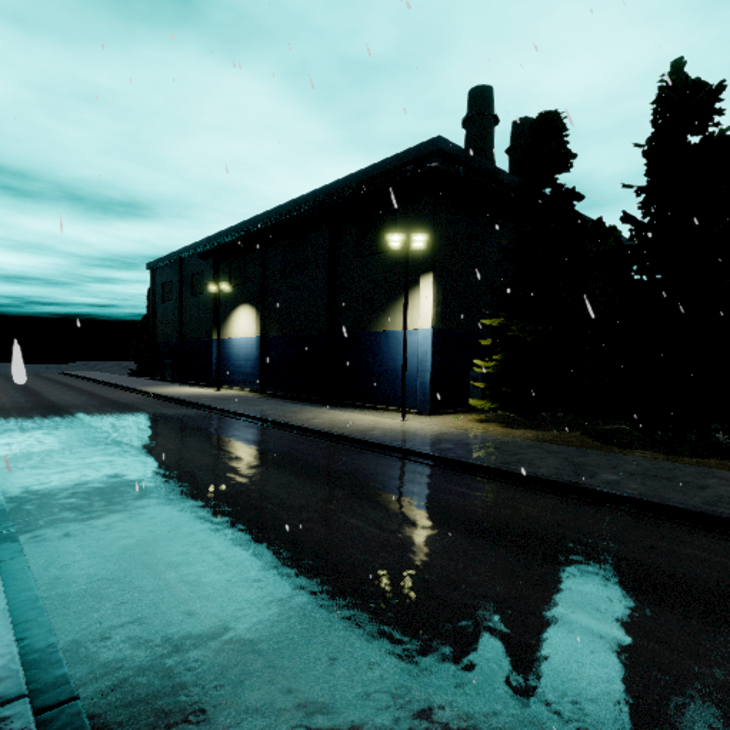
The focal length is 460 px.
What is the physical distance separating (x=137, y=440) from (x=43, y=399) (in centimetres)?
2125

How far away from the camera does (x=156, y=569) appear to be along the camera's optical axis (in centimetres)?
724

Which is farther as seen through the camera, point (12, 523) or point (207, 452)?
point (207, 452)

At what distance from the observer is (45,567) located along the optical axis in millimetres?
7246

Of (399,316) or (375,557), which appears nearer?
(375,557)

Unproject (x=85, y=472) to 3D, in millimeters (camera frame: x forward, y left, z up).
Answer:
(13234, 8077, -3124)

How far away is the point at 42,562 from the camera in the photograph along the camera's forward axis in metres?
7.44

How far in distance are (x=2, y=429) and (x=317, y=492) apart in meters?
17.2

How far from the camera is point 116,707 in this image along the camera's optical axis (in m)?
4.34

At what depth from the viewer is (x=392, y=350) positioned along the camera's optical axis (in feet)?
98.5

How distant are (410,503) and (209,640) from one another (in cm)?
613

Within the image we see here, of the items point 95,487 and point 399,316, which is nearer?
point 95,487

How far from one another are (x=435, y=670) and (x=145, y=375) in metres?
72.3

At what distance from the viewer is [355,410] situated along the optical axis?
2950 cm

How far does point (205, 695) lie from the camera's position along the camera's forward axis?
4.52 metres

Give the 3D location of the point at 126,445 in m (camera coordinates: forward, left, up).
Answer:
(17.32, 9.00, -3.06)

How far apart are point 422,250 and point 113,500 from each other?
71.1 ft

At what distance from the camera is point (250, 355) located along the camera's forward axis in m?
44.2

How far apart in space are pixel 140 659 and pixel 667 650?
615 cm

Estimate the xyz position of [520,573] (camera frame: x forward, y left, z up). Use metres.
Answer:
(7.24, -2.53, -3.39)

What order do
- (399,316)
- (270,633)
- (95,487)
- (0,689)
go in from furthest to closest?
(399,316) > (95,487) > (270,633) > (0,689)

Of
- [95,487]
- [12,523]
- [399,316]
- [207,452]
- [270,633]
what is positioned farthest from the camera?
[399,316]

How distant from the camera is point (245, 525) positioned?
9226mm
